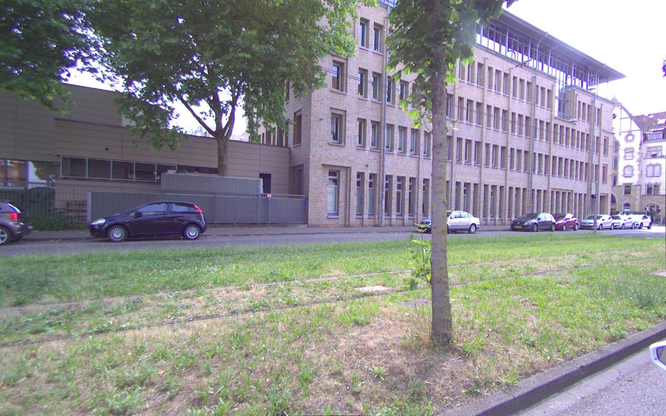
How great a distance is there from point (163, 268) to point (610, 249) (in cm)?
1500

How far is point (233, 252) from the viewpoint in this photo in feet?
29.5

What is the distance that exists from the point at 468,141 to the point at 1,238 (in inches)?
1168

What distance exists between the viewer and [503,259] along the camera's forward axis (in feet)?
31.0

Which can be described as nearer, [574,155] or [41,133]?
[41,133]

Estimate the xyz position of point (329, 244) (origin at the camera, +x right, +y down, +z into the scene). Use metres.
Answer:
(-0.21, 1.09, 11.31)

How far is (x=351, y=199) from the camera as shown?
22869 mm

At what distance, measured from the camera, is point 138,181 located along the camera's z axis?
62.9 ft

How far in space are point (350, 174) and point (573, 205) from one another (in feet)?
102

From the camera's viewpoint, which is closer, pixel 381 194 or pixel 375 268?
pixel 375 268

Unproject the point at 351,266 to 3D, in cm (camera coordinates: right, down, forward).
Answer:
(34, 119, 747)

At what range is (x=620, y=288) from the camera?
586 cm

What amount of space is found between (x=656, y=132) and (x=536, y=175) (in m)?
54.8

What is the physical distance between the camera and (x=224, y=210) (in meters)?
18.8

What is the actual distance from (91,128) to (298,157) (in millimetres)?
11286

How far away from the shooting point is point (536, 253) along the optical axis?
11.1m

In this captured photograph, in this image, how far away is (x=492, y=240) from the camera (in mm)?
14555

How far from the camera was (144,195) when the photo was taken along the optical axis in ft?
54.9

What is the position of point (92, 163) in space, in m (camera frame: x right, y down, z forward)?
(-15.40, -2.88, 21.65)

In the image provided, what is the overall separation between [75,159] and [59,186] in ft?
15.6

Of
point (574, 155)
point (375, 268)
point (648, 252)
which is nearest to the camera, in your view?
point (375, 268)

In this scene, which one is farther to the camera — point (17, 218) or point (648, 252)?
point (648, 252)

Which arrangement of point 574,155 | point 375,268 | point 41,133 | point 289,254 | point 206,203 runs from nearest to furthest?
point 375,268 < point 289,254 < point 206,203 < point 41,133 < point 574,155
